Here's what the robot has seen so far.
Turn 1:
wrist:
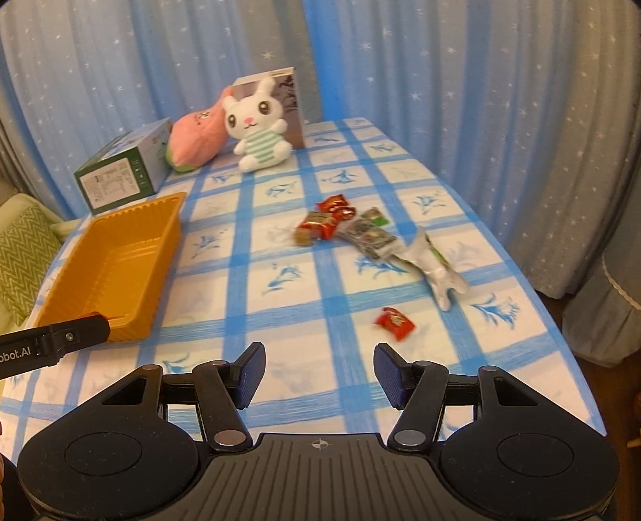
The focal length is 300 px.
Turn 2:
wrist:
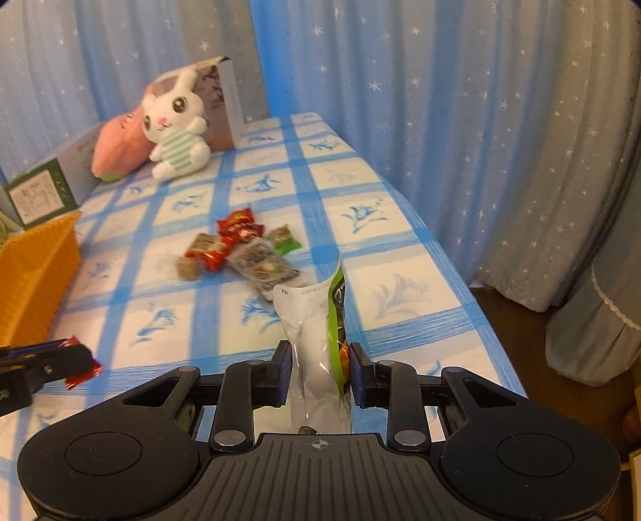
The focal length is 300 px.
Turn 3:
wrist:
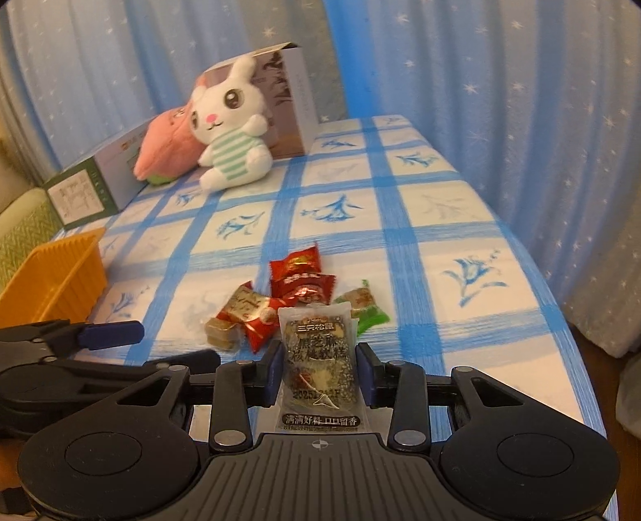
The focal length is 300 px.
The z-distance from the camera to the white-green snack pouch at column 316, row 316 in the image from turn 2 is 15 centimeters.
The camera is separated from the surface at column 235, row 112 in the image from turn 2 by 57 centimeters.
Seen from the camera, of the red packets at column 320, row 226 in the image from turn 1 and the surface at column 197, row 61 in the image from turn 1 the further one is the surface at column 197, row 61 in the image from turn 1.
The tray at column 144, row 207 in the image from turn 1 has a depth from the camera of 46 centimeters.
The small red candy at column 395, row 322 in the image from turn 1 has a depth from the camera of 29 centimeters.
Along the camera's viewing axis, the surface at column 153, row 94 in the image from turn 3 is 70 centimeters out.
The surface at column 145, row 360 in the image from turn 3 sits 23 centimeters from the camera.
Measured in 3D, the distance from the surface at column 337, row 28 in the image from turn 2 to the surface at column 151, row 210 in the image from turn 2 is 55 centimeters.
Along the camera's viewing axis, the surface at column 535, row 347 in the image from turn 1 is 25 centimeters out.
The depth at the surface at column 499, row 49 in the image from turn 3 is 40 centimeters.
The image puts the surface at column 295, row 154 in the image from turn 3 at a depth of 47 centimeters.
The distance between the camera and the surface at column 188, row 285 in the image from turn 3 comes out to 29 centimeters.
